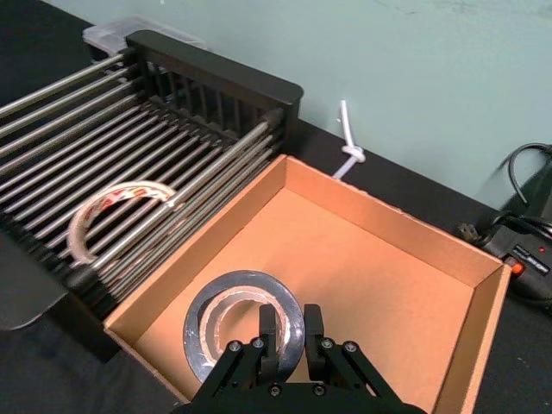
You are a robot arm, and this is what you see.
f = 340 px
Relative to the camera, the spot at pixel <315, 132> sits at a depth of 15.7 in.
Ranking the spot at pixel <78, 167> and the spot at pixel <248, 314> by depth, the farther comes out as the spot at pixel <78, 167>.
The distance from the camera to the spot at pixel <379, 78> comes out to 12.9 in.
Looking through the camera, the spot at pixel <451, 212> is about 12.7 in away.
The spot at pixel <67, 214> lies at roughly 11.5 in from the camera.
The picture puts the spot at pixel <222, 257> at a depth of 11.1 in.
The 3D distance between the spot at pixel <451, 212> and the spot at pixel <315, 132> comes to 6.8 in.
